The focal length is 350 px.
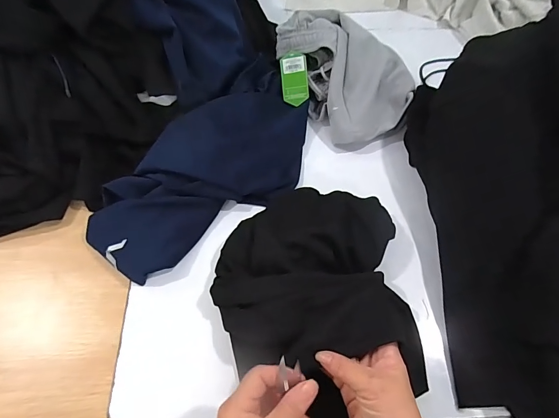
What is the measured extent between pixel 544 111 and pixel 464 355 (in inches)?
12.71

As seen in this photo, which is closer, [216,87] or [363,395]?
[363,395]

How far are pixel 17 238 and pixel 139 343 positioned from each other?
0.272 meters

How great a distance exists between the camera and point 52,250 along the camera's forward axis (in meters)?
0.531

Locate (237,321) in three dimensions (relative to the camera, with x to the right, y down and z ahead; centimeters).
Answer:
(-5.3, 14.3, 43.8)

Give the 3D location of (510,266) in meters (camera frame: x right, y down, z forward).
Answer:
(0.281, 0.070, 0.419)

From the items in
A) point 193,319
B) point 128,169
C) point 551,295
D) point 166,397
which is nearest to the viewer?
point 551,295

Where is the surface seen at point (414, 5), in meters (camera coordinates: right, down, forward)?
(0.346, -0.525, 0.887)

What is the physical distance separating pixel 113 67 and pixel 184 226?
288 millimetres

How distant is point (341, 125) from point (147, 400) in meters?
0.510

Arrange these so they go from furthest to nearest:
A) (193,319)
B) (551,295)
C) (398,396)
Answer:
(193,319) > (551,295) > (398,396)

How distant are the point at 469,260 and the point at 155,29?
598 millimetres

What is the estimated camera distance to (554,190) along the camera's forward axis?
0.393 metres

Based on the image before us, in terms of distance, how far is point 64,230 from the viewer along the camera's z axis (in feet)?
1.801

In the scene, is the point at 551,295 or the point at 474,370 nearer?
the point at 551,295

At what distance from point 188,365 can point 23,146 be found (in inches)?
16.01

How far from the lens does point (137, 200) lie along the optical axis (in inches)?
20.48

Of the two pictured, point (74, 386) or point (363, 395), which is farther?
point (74, 386)

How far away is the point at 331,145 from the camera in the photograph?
63.9 centimetres

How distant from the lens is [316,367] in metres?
0.333

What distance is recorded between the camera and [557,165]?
39.5cm

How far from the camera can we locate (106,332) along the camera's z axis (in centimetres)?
46.5

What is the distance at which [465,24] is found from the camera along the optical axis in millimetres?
814
